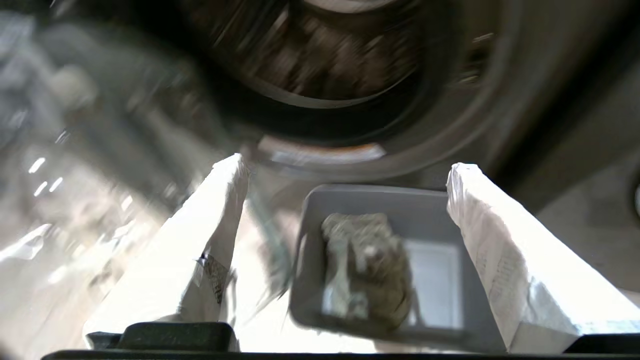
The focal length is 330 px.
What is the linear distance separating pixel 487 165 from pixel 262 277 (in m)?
0.609

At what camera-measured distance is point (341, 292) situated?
76.7 centimetres

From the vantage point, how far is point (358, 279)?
2.455 feet

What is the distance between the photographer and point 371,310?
2.431ft

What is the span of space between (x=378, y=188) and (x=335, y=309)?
0.346 meters

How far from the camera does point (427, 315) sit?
29.82 inches

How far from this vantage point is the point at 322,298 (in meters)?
0.745

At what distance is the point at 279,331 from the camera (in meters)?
0.795

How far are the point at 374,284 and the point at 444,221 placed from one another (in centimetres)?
21.5

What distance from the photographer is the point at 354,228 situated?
708mm

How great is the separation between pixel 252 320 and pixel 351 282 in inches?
10.91

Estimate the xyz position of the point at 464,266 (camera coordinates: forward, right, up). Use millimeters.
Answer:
(772, 339, -188)

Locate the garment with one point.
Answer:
(365, 269)

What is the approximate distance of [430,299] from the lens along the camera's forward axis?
0.770m

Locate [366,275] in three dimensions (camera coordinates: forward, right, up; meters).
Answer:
(0.742, 0.102, -0.201)
